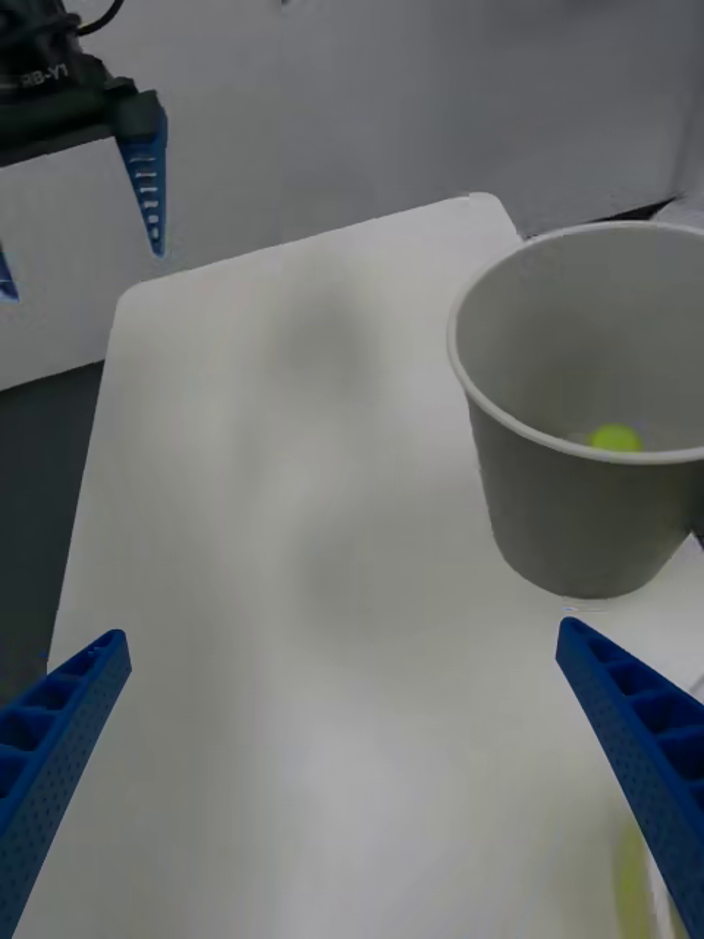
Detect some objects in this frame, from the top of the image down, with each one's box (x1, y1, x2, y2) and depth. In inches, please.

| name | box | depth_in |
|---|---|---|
| gray bucket | [449, 223, 704, 599] | 18.8 |
| yellow-green ball | [590, 424, 642, 452] | 19.5 |

